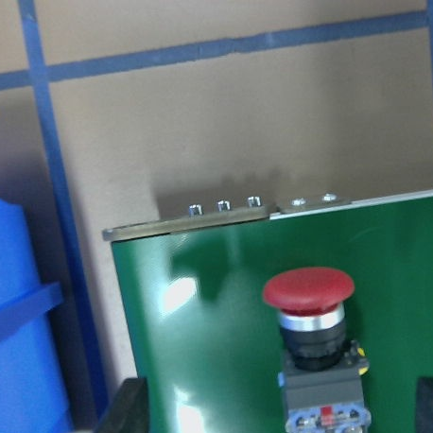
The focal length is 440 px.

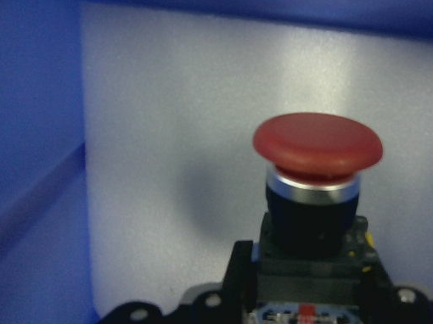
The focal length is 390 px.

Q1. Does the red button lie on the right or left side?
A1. Right.

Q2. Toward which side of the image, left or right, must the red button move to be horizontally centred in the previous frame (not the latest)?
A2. Left.

